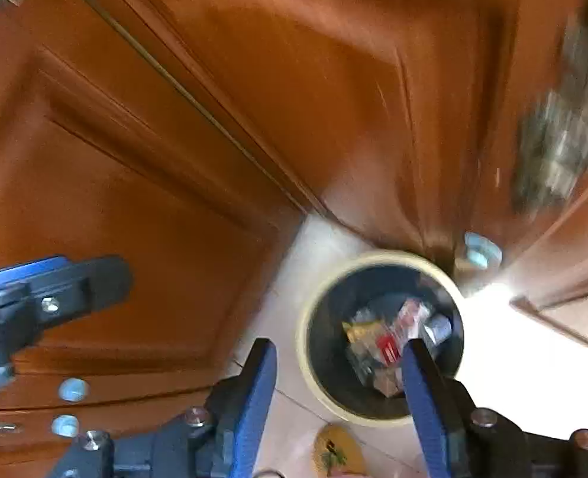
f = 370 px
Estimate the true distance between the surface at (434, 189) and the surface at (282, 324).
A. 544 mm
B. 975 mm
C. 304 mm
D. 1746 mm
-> A.
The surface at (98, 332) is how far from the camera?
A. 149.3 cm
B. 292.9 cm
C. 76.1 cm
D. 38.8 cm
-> D.
